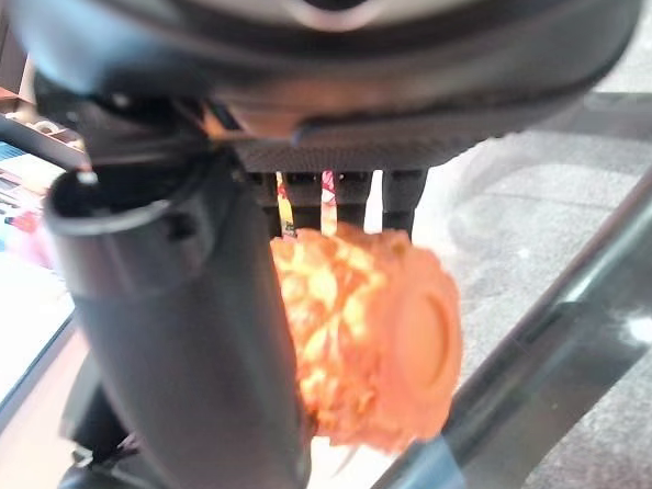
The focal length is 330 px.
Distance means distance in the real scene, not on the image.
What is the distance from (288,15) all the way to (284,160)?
0.04 m

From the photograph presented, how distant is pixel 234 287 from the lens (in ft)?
0.16

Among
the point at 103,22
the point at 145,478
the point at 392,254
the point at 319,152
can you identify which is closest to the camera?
the point at 103,22

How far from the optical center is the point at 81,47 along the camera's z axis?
0.04 m

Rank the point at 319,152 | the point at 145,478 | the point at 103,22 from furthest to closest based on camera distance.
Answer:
1. the point at 145,478
2. the point at 319,152
3. the point at 103,22

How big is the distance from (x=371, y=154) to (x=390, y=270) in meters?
0.04

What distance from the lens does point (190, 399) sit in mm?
49

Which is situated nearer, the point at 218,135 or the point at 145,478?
the point at 218,135

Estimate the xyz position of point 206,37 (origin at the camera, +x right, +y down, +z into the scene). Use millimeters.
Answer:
(-14, -25, 40)

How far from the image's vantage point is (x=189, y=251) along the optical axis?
0.04 metres

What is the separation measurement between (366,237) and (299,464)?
0.06 meters

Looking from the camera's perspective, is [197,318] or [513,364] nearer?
[197,318]

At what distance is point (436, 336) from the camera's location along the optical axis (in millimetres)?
98

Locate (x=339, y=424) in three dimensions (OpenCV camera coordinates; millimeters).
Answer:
(3, 45, 79)

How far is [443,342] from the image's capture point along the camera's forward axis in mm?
100

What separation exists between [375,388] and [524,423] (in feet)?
0.54

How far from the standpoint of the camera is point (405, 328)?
89mm

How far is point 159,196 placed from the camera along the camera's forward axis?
0.139 ft

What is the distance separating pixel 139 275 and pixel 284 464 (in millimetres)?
48

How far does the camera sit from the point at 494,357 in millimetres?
200

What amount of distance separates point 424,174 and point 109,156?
0.304 feet

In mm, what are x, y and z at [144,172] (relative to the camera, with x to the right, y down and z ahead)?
(-25, -10, 46)

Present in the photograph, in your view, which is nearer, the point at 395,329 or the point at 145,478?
the point at 395,329
